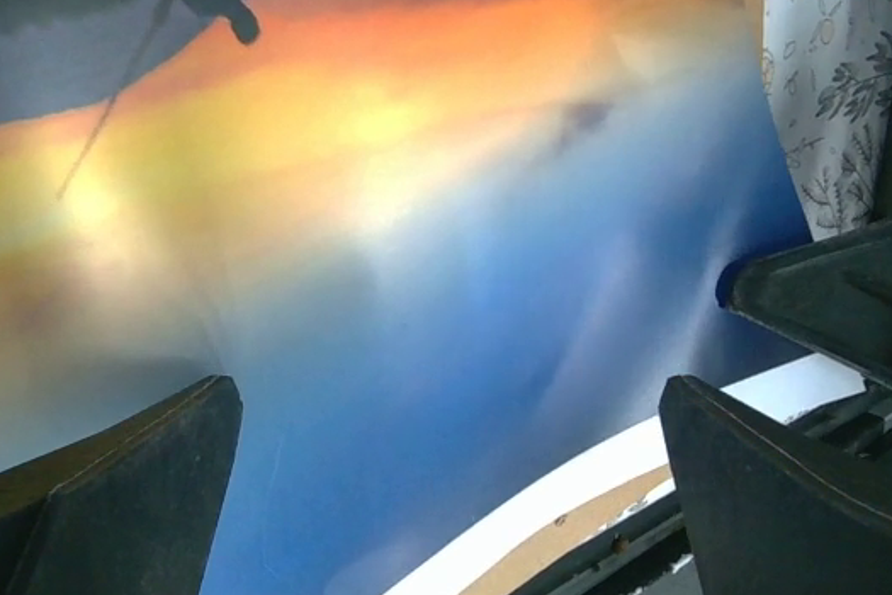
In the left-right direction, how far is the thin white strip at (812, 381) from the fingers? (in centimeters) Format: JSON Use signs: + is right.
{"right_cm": 15.8}

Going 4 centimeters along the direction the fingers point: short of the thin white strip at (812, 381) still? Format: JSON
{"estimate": true}

